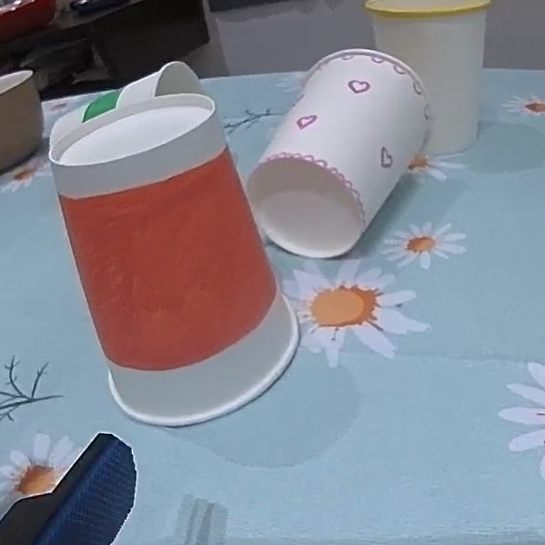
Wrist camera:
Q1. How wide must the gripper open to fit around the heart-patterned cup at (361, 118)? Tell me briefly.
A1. 5.7 centimetres wide.

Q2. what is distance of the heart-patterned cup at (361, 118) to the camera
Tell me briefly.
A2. 24.4 centimetres.

